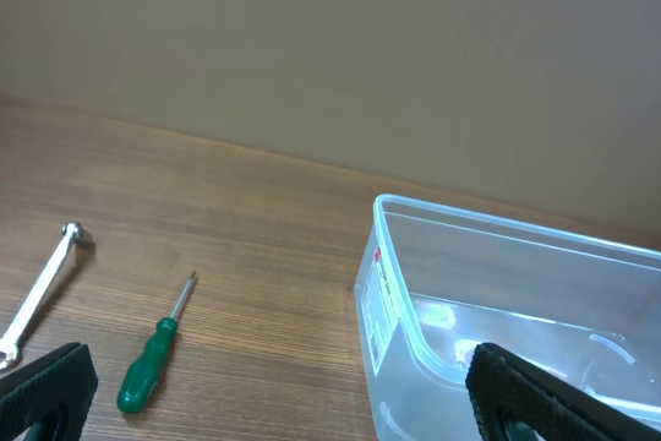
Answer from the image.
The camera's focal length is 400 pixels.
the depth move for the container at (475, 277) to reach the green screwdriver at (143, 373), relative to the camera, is closer
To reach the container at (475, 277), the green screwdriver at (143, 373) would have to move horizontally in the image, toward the right.
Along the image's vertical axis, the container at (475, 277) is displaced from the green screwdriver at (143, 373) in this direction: up.
